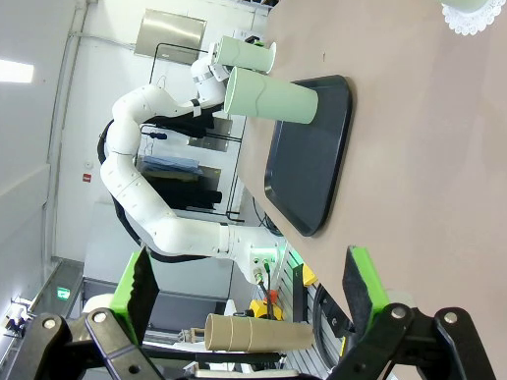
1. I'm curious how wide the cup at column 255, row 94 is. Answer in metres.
0.071 m
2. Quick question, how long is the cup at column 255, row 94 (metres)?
0.163 m
